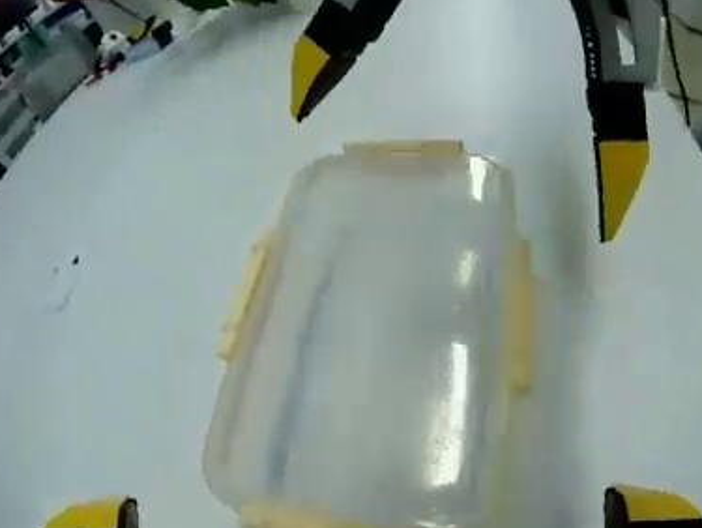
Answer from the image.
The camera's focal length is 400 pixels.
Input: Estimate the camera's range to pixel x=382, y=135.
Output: 32.1 cm
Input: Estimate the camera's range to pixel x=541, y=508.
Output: 14.5 cm
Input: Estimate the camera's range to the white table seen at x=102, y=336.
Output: 26.9 cm
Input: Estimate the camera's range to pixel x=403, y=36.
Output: 44.2 cm
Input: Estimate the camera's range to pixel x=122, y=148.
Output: 44.7 cm
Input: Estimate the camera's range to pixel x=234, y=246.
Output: 28.4 cm
